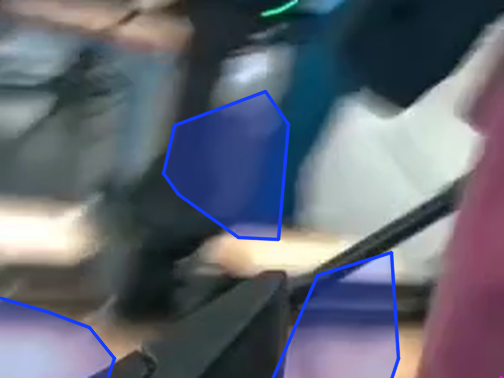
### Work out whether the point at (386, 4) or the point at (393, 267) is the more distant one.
The point at (393, 267).

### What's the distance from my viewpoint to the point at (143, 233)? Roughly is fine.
Approximately 26 in.

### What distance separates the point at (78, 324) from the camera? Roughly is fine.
Approximately 27 in.

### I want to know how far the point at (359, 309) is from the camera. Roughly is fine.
Approximately 31 in.

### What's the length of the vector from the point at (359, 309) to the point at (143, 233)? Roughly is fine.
Approximately 12 in.

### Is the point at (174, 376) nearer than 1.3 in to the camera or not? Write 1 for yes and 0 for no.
0

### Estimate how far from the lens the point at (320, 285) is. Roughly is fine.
Approximately 30 in.

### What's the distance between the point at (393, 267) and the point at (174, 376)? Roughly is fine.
Approximately 34 in.

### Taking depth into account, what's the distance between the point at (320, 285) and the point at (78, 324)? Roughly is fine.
Approximately 11 in.

